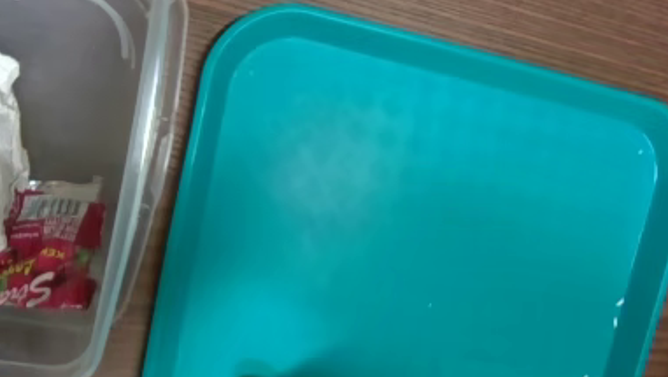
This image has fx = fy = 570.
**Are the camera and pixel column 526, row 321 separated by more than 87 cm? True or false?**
false

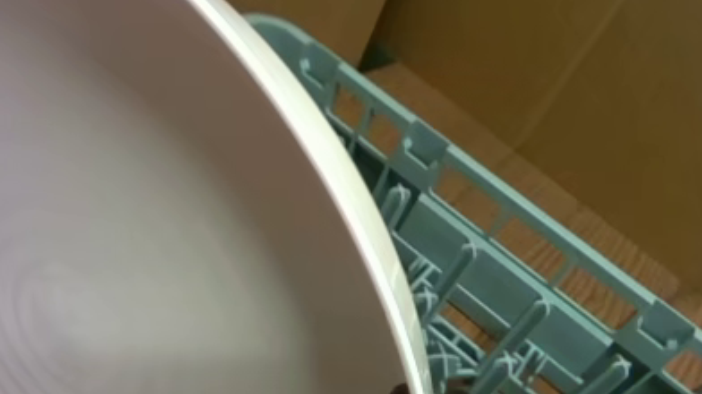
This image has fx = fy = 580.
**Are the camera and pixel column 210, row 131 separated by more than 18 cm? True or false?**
false

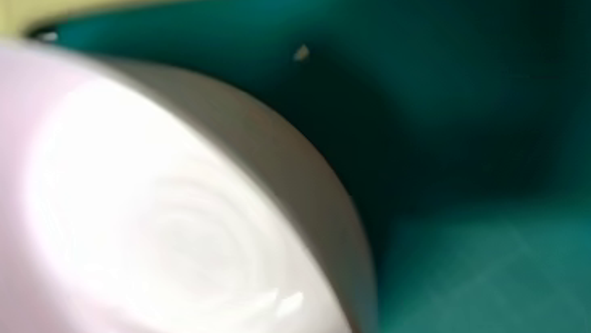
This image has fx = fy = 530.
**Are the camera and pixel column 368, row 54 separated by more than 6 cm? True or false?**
true

